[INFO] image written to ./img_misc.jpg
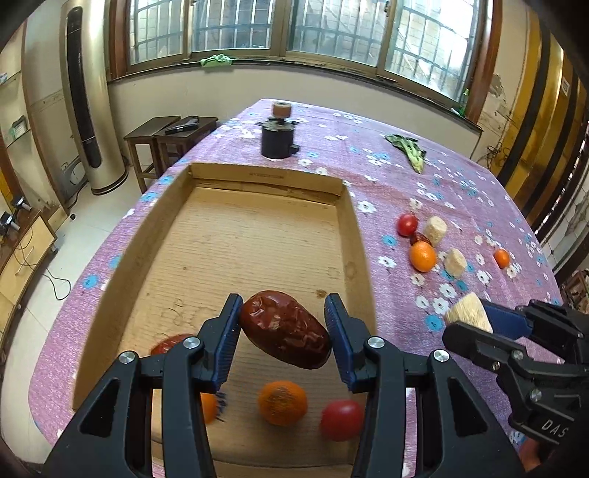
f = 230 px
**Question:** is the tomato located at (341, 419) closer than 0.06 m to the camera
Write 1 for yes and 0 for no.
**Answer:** 0

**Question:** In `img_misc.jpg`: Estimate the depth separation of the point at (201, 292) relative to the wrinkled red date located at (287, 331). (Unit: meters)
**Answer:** Around 0.090 m, I think.

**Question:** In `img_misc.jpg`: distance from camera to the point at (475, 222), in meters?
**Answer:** The point at (475, 222) sits about 0.314 m away.

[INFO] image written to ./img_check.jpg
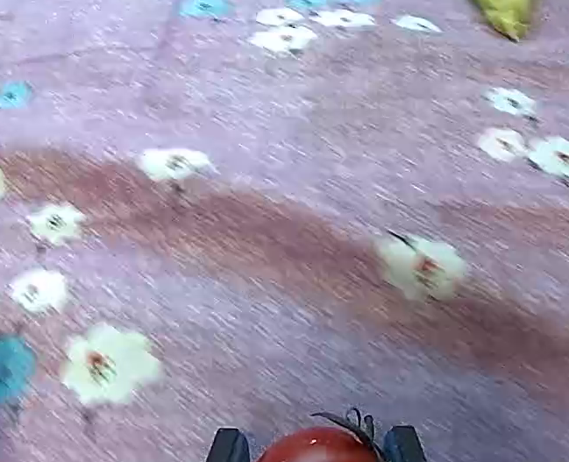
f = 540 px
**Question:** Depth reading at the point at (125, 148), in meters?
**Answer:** I'd estimate 0.181 m.

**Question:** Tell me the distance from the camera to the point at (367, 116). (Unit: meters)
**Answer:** Close to 0.199 m.

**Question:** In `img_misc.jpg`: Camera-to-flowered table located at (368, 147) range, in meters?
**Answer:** It's 0.459 m away.

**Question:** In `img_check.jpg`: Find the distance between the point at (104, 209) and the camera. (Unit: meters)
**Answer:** That's 0.173 m.

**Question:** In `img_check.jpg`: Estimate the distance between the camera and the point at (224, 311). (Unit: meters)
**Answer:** The point at (224, 311) sits about 0.148 m away.

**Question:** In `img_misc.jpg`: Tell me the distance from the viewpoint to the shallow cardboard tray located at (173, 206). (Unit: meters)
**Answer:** Roughly 0.240 m.

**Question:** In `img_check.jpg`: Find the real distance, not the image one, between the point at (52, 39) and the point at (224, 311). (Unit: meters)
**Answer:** That's roughly 0.195 m.

